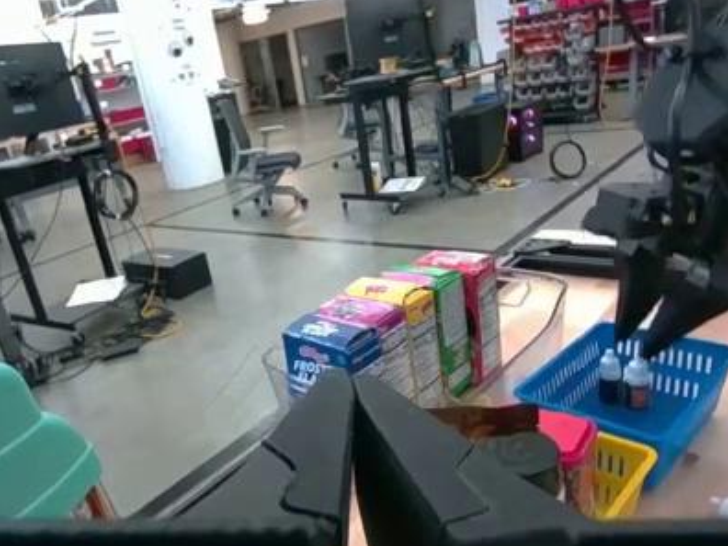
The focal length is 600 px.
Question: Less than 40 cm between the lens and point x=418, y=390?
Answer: Nope.

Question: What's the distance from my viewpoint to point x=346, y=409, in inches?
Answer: Around 3.4 in.

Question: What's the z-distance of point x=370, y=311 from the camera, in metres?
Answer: Around 0.489 m.

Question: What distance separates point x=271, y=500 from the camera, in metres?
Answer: Around 0.060 m.

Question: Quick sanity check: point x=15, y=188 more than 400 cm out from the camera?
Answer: Nope.

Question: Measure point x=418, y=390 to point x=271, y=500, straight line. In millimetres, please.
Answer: Around 469 mm.

